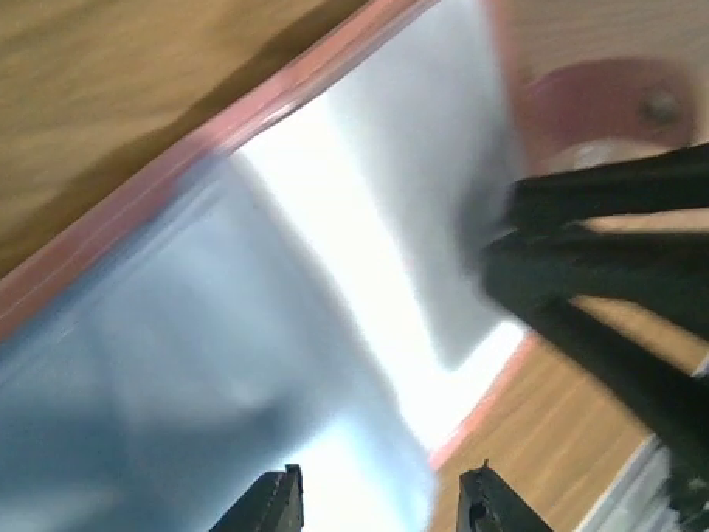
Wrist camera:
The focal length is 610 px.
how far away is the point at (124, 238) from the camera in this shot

Approximately 0.093 m.

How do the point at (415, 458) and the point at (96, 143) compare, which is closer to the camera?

The point at (96, 143) sits closer.

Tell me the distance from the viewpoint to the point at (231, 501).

It's roughly 0.109 m from the lens.

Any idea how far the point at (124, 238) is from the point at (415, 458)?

Just about 0.088 m.

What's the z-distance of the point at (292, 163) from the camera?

That's 0.111 m.

